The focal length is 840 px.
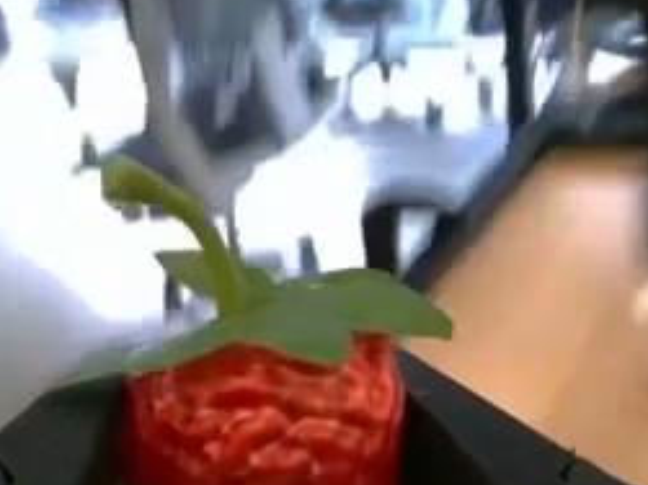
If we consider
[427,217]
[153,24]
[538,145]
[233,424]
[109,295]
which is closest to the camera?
[233,424]

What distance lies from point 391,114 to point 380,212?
98.81 inches

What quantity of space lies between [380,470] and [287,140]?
5.371 feet

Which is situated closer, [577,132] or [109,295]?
[577,132]

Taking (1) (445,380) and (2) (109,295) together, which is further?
(2) (109,295)

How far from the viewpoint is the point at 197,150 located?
157.3 centimetres

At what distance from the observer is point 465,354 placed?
1.639 feet

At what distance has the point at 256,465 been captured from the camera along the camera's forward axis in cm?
8.2

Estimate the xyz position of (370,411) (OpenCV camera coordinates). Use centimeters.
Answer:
(0.4, 1.7, 8.7)

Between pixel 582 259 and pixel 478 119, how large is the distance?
239.4 cm

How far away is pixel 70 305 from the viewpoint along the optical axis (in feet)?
7.777

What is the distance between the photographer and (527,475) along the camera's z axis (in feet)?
0.243

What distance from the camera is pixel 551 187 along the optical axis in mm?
660

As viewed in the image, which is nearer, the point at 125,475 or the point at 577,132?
the point at 125,475

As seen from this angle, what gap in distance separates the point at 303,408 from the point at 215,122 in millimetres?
1551

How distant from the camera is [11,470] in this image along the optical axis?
6.8cm

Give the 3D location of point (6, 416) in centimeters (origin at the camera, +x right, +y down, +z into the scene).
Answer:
(-78.1, 43.1, 195.2)

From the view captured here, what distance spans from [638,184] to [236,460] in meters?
0.606

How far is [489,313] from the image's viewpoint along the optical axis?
53.2cm

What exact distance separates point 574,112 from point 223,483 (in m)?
0.691

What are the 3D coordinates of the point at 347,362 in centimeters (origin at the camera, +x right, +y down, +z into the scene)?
(0.2, 1.3, 9.0)

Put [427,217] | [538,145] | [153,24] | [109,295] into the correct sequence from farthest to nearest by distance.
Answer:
[109,295]
[153,24]
[538,145]
[427,217]

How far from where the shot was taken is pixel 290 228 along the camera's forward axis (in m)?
2.399
